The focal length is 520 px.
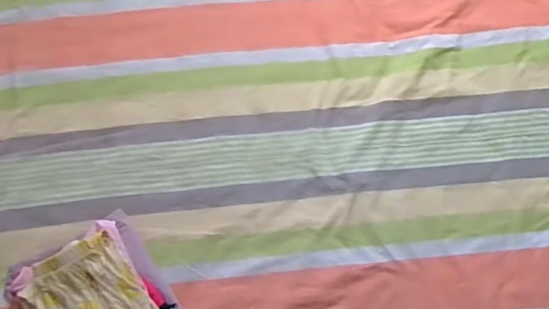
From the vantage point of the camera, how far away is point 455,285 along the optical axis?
0.94 m

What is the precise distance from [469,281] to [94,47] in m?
0.90

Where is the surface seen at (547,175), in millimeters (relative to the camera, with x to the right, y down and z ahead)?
(554, 43, 976)

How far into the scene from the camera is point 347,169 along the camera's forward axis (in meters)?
1.02

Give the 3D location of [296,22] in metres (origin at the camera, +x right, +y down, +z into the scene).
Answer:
(0.050, -0.288, 1.138)

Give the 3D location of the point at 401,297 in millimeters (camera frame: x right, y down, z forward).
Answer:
(243, 274, 956)

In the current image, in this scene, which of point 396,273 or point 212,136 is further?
point 212,136

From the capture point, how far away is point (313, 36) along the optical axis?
1.14m

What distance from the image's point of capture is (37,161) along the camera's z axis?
1108 mm

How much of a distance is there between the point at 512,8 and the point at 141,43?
79.8 centimetres

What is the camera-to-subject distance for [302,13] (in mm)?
1130

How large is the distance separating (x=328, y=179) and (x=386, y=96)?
0.21 metres

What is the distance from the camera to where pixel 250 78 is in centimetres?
110.1

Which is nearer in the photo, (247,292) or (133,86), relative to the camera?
(247,292)

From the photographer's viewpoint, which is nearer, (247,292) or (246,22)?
(247,292)

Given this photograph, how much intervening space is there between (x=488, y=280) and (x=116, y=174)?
0.76 metres

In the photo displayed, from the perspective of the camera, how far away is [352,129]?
1.04 meters

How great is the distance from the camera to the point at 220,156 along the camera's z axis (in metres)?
1.07

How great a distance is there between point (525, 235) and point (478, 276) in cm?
12.4

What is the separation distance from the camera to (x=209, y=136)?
1089 mm

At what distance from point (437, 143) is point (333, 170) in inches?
8.61
